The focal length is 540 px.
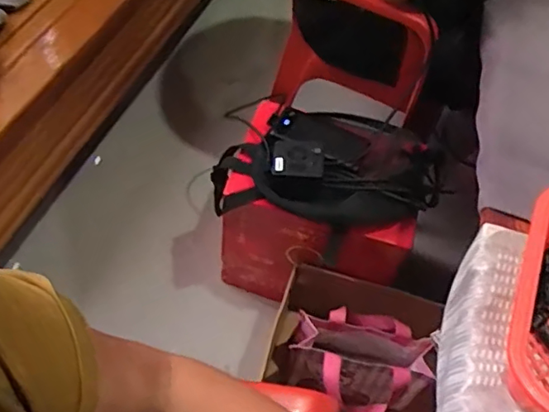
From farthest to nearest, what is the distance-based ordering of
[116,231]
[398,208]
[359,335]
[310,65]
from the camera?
1. [116,231]
2. [310,65]
3. [359,335]
4. [398,208]

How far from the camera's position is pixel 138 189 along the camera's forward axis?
1.165m

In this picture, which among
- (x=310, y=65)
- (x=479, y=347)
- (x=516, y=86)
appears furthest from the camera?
(x=310, y=65)

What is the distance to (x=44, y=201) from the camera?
37.21 inches

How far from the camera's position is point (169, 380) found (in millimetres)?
392

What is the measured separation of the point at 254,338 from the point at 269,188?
344 mm

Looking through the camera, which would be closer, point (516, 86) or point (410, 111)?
point (516, 86)

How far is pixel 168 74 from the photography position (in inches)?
50.04

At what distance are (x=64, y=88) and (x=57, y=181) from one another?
0.626 feet

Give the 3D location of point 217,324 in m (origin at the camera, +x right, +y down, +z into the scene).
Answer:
(-0.108, 0.223, 1.019)

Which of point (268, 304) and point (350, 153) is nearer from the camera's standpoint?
point (350, 153)

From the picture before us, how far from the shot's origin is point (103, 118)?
40.31 inches

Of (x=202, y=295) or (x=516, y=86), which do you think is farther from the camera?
(x=202, y=295)

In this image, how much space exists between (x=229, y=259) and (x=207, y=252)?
4.66 inches

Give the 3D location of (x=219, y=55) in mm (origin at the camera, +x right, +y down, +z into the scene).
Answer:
(-131, -359, 1290)

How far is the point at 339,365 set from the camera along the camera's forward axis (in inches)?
31.39

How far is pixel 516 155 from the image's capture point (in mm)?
626

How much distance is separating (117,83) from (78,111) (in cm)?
12.2

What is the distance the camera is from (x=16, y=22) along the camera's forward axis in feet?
2.896

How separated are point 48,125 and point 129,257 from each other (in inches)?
14.03

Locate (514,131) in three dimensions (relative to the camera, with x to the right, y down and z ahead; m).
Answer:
(0.281, -0.087, 0.640)

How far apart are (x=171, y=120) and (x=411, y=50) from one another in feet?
2.220

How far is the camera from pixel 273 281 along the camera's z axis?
975 millimetres
